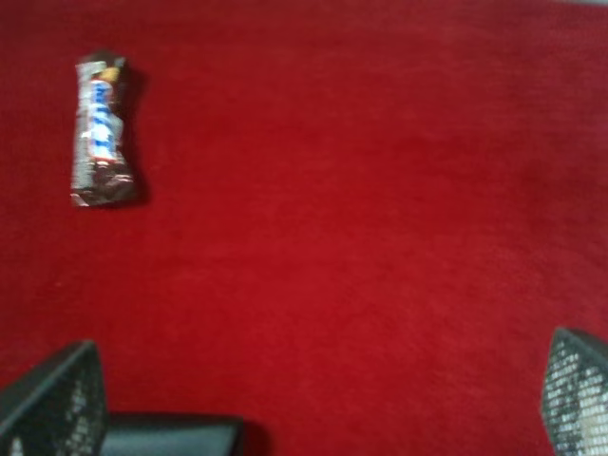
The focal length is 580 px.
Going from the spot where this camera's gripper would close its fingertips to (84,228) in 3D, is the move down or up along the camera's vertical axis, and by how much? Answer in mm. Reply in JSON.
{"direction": "up", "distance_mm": 30}

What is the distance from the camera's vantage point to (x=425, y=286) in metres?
0.410

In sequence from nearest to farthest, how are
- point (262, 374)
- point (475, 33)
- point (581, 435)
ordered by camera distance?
1. point (581, 435)
2. point (262, 374)
3. point (475, 33)

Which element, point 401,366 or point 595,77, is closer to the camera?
point 401,366

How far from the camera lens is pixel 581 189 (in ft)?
1.473

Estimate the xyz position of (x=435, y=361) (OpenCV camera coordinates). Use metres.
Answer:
(0.087, 0.090, 0.392)

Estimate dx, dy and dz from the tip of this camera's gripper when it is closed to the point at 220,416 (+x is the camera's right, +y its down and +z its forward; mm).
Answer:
(-53, 81, 222)

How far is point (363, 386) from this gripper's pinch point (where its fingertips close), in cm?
27.5

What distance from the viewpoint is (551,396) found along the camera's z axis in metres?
0.126

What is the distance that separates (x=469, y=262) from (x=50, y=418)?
0.355 meters

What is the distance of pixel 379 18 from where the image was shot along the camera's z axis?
0.489 metres

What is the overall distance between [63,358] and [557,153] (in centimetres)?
43.3

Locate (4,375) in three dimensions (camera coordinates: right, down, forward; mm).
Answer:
(-51, 25, 99)

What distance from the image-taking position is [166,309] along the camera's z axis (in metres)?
0.388

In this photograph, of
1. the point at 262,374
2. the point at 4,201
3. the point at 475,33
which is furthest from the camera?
the point at 475,33

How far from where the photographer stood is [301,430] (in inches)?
14.55

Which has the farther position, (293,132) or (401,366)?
(293,132)

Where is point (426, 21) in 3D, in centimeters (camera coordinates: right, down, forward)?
(10.1, -17.5, 49.3)

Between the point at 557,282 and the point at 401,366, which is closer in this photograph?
the point at 401,366

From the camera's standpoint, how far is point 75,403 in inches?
4.50

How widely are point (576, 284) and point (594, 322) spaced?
0.029 metres

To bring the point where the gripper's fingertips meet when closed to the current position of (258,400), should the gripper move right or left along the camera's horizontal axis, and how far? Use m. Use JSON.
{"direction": "left", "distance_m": 0.033}

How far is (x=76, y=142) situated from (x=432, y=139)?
0.877ft

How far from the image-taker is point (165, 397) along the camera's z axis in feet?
1.212

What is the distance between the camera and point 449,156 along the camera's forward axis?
44.9cm

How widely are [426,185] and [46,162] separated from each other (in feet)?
0.910

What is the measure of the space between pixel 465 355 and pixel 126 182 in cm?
26.0
